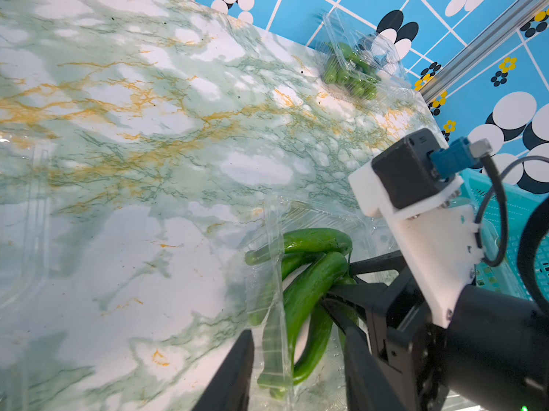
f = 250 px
**Question:** How far in the gripper's pointing direction does the container near (362, 71) lie beyond the fingertips in cm? Roughly is fine. Spell it out.
**Answer:** Thirty-nine centimetres

**Question:** With respect to the gripper, is the container near (362, 71) located on the left or on the right?
**Answer:** Right

**Question:** Would you say the end effector should go up or down, in its camera view, to point directly at the container near (362, 71)?
**Answer:** Up

